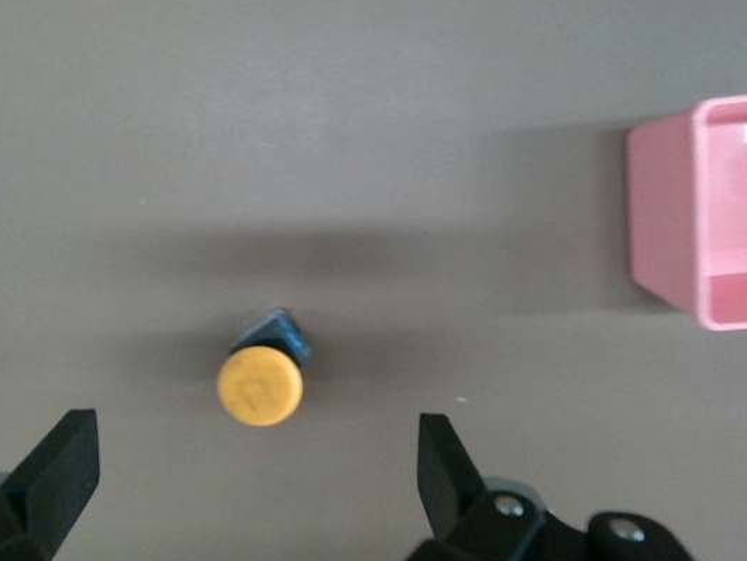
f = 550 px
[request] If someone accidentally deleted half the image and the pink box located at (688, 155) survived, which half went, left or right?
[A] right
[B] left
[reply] [B] left
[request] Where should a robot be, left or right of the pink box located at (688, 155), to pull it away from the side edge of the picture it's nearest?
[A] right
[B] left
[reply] [B] left
